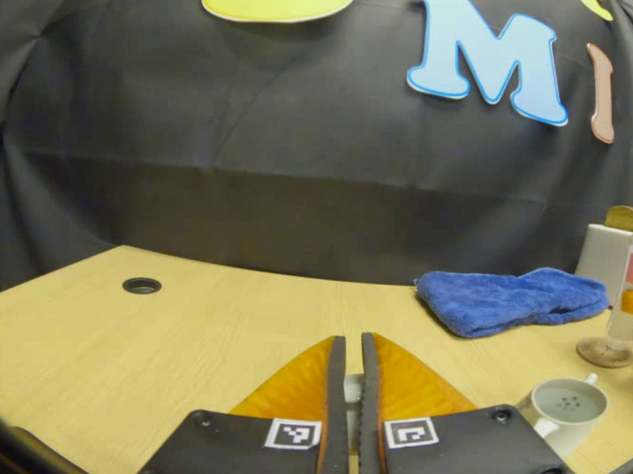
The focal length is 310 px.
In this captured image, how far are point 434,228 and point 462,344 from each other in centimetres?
25.3

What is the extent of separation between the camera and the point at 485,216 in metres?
0.49

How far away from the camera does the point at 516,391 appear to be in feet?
0.68

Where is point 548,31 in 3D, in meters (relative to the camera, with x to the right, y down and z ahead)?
(0.549, -0.554, 0.390)

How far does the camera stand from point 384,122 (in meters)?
0.46

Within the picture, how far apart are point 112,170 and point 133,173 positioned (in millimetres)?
53

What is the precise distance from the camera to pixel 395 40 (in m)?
0.43

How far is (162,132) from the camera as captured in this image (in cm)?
45.2

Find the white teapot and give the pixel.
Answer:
(566, 408)

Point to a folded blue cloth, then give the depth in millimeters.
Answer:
(509, 300), 358 millimeters

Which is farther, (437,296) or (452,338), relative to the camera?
(437,296)

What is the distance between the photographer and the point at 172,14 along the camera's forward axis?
38.4 centimetres

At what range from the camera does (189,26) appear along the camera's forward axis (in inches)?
15.51

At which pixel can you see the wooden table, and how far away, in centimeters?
(123, 349), 22.6 centimeters

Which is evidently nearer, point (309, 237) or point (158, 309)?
point (158, 309)

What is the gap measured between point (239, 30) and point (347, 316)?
0.57 meters

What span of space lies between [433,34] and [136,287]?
27.77 inches

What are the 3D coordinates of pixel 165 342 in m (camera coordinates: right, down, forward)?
(-0.154, 0.123, 0.260)

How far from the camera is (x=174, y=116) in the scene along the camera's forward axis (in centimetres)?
44.6

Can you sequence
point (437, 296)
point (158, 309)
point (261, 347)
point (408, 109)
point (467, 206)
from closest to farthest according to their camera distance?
1. point (261, 347)
2. point (158, 309)
3. point (437, 296)
4. point (408, 109)
5. point (467, 206)
